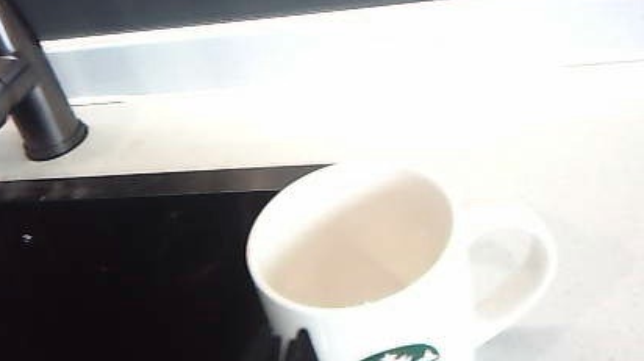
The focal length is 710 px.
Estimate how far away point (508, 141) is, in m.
0.453
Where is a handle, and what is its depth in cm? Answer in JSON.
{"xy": [515, 274], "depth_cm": 34.4}
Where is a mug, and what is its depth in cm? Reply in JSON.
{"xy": [369, 311], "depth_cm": 24.9}
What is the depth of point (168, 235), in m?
0.482
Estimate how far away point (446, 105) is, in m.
0.500
